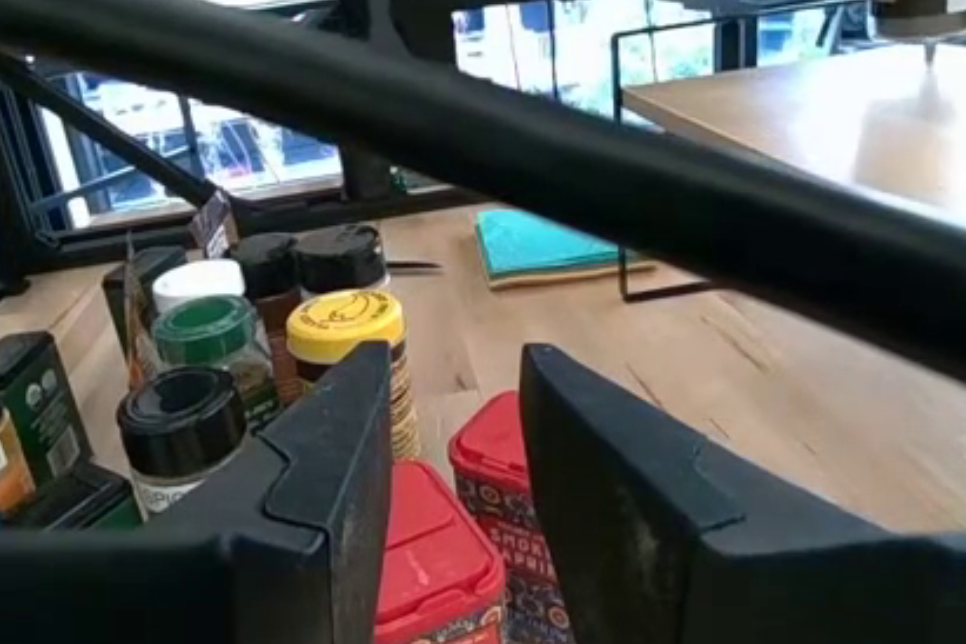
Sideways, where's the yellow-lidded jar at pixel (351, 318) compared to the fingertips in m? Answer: Left: 0.025 metres.
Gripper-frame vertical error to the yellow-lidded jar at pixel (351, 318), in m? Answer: Down: 0.081 metres.
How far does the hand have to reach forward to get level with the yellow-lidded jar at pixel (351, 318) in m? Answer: 0.183 metres.
